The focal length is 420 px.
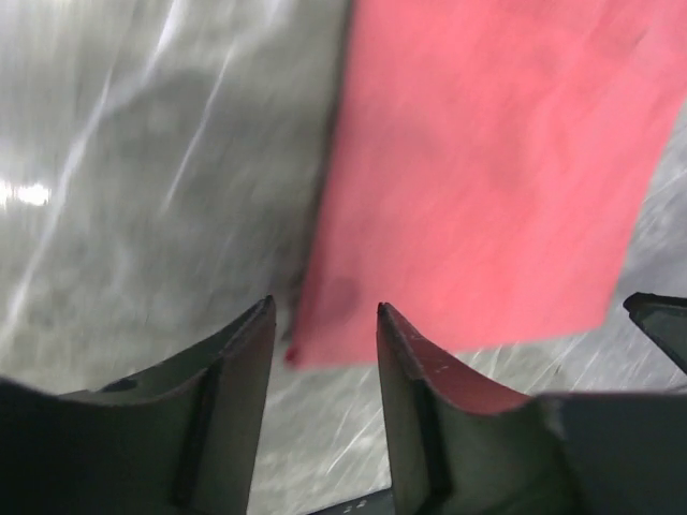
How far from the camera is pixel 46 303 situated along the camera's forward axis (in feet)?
0.46

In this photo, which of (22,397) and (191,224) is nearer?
(22,397)

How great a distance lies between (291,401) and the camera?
0.21m

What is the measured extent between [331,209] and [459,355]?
0.15 metres

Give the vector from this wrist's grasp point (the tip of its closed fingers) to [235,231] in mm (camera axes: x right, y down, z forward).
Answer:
(-36, -29, 15)

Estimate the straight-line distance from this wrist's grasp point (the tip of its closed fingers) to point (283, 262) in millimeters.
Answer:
40

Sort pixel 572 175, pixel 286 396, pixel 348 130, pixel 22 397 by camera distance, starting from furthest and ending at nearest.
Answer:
pixel 572 175
pixel 286 396
pixel 348 130
pixel 22 397

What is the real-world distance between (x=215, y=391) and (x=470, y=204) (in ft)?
0.54

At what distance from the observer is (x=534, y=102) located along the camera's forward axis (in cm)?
20.5

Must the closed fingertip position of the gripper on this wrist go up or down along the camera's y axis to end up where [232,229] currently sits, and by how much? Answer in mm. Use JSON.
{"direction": "up", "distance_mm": 30}

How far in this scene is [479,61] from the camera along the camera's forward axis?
18.4 centimetres

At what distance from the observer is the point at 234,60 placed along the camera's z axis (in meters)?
0.14

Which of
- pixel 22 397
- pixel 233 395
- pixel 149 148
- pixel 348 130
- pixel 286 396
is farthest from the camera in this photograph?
pixel 286 396

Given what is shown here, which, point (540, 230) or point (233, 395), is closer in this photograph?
point (233, 395)

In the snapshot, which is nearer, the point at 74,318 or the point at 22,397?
the point at 22,397

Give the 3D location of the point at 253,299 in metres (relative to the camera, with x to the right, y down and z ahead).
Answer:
(-0.038, 0.017, 0.181)

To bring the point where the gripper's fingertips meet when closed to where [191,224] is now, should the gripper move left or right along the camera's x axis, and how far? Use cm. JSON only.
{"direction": "left", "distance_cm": 5.0}

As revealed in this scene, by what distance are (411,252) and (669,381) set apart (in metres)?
0.50

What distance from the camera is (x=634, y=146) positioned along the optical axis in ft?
0.85

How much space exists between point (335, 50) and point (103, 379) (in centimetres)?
15.4

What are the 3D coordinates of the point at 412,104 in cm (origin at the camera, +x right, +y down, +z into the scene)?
(3.0, -6.6, 17.7)

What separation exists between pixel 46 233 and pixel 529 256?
237mm

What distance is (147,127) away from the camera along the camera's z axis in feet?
0.45

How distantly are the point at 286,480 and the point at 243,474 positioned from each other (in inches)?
5.78

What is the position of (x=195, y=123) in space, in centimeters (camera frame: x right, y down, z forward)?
(-5.0, -4.7, 14.3)

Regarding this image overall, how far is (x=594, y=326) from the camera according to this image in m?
0.32

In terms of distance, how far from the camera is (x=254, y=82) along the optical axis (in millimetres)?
147
